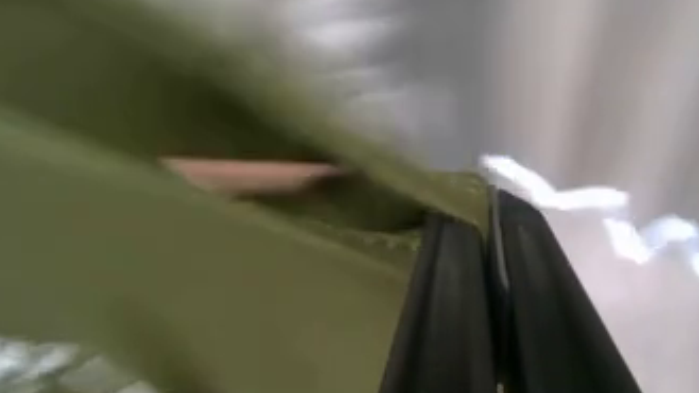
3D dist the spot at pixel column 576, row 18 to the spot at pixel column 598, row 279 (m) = 0.5
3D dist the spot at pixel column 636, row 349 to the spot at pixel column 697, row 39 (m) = 0.6
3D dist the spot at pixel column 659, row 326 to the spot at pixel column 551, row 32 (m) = 0.6
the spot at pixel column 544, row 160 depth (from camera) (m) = 1.3
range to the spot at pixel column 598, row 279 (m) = 1.3
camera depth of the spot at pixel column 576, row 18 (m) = 1.1
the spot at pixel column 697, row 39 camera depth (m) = 1.0
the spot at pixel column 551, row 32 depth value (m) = 1.1
